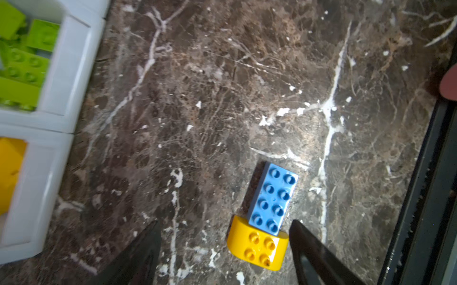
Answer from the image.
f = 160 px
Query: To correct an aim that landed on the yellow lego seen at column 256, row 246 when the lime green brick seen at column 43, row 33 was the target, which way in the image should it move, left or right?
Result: left
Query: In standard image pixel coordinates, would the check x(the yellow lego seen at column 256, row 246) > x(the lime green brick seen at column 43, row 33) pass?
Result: yes
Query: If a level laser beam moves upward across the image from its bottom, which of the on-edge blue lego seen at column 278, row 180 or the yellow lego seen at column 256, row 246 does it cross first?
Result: the yellow lego
